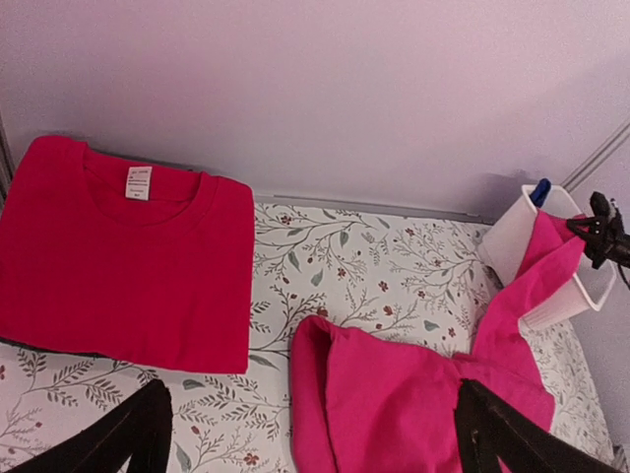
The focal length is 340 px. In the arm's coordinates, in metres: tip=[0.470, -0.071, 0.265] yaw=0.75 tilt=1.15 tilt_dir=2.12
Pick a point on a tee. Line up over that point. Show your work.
Tee: at (110, 275)
Where the gripper would land: (208, 432)
Gap right in the image: about -0.115 m
Gap up in the image: about 0.113 m
Image right, in the arm's axes = (cos(yaw), sin(yaw)) = (cos(0.75), sin(0.75)) = (0.732, 0.682)
Image up, in the arm's axes = (-sin(yaw), cos(yaw)) = (-0.682, 0.732)
Move = gap right * image right + gap up * image up = -0.115 * (0.732, 0.682) + 0.113 * (-0.682, 0.732) = (-0.161, 0.004) m
Goal = tip + move = (0.470, -0.071) + (-0.161, 0.004) = (0.309, -0.067) m
Length of the move = sqrt((-0.161)^2 + 0.004^2) = 0.161 m
Lined up to begin with (within 0.02 m)? 0.161 >= 0.02, so no
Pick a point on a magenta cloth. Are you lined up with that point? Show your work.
Magenta cloth: at (375, 401)
Where the gripper would land: (208, 432)
Gap right in the image: about 0.185 m
Gap up in the image: about 0.046 m
Image right, in the arm's axes = (cos(yaw), sin(yaw)) = (cos(0.75), sin(0.75)) = (0.732, 0.682)
Image up, in the arm's axes = (-sin(yaw), cos(yaw)) = (-0.682, 0.732)
Move = gap right * image right + gap up * image up = 0.185 * (0.732, 0.682) + 0.046 * (-0.682, 0.732) = (0.104, 0.160) m
Goal = tip + move = (0.470, -0.071) + (0.104, 0.160) = (0.574, 0.089) m
Length of the move = sqrt(0.104^2 + 0.160^2) = 0.191 m
Lined up (within 0.02 m)? 0.191 >= 0.02, so no
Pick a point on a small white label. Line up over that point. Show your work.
Small white label: at (139, 177)
Where the gripper would land: (208, 432)
Gap right in the image: about -0.121 m
Gap up in the image: about 0.215 m
Image right, in the arm's axes = (cos(yaw), sin(yaw)) = (cos(0.75), sin(0.75)) = (0.732, 0.682)
Image up, in the arm's axes = (-sin(yaw), cos(yaw)) = (-0.682, 0.732)
Move = gap right * image right + gap up * image up = -0.121 * (0.732, 0.682) + 0.215 * (-0.682, 0.732) = (-0.235, 0.075) m
Goal = tip + move = (0.470, -0.071) + (-0.235, 0.075) = (0.235, 0.004) m
Length of the move = sqrt((-0.235)^2 + 0.075^2) = 0.247 m
Lined up to begin with (within 0.02 m)? 0.247 >= 0.02, so no
